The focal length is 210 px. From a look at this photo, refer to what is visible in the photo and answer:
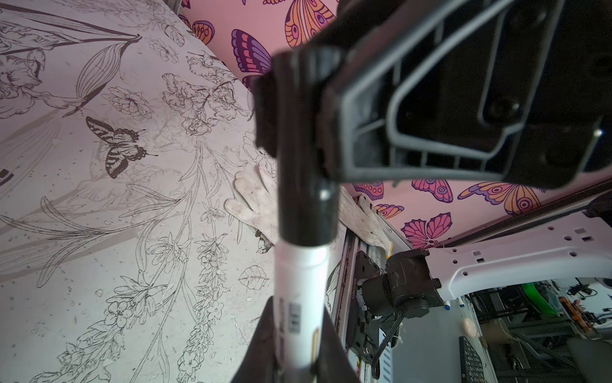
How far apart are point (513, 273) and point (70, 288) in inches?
19.77

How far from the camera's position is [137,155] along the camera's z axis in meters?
0.301

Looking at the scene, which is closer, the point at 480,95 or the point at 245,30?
the point at 480,95

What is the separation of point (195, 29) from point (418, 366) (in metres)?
0.936

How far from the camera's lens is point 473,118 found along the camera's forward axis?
0.067m

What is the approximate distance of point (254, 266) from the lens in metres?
0.330

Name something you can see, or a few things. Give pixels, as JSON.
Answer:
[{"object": "black cap", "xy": [304, 202]}, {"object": "white pen", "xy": [300, 288]}]

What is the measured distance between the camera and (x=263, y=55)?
57.2 centimetres

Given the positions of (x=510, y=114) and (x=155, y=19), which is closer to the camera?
(x=510, y=114)

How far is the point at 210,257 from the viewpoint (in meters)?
0.295

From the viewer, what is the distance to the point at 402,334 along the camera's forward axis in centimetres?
46.3

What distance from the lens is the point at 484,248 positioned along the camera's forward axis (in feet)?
1.017

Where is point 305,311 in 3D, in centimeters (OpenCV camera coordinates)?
(0.3, 3.0, 5.5)

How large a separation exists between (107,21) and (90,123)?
237mm

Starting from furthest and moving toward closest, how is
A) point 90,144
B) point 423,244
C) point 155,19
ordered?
point 423,244
point 155,19
point 90,144

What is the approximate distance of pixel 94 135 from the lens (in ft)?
0.917

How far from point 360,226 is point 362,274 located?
131 millimetres

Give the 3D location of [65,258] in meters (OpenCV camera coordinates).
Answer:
(-0.221, 0.065, 0.208)
